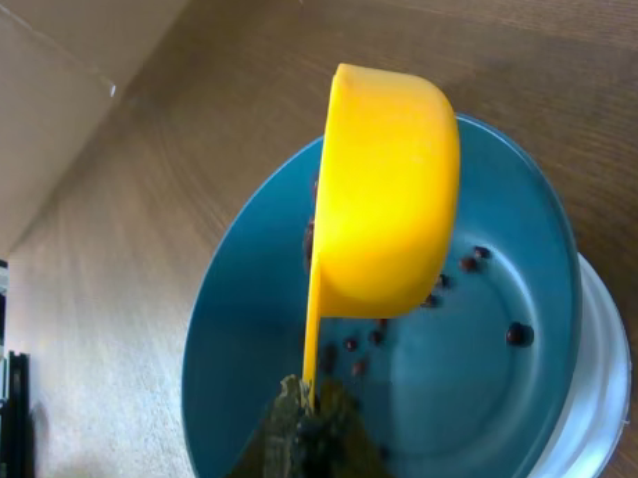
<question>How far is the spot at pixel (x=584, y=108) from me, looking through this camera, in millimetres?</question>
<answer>249 millimetres</answer>
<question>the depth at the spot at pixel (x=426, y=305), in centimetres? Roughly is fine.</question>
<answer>21 centimetres</answer>
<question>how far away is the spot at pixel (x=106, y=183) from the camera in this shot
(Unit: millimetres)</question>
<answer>686 millimetres</answer>
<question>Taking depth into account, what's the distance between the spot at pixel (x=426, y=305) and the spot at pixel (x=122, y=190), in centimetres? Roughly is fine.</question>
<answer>54 centimetres</answer>
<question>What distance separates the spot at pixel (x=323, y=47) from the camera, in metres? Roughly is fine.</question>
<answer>0.45 metres</answer>
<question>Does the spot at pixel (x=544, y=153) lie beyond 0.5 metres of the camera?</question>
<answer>no</answer>
